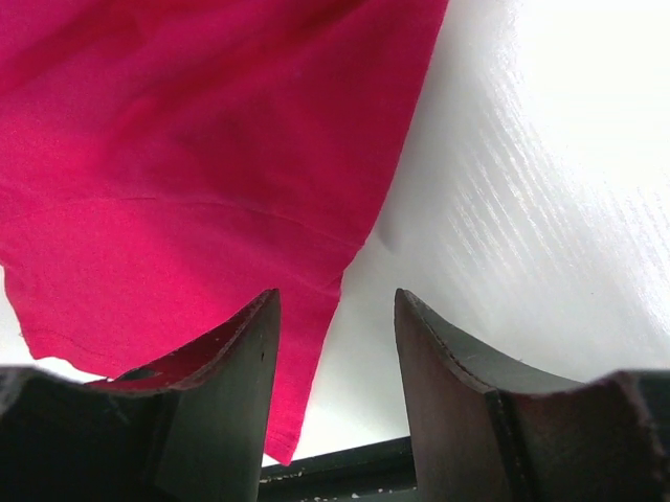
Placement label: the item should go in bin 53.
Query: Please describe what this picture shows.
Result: The picture shows a bright pinkish-red piece of fabric lying on a white surface, viewed from above between two dark gripper fingers.
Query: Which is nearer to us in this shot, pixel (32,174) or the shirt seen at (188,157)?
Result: The shirt seen at (188,157)
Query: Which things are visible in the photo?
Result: A pinkish-red cloth, a white surface and two dark gripper fingers are visible.
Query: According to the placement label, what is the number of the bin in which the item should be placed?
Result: The item should be placed in bin 53.
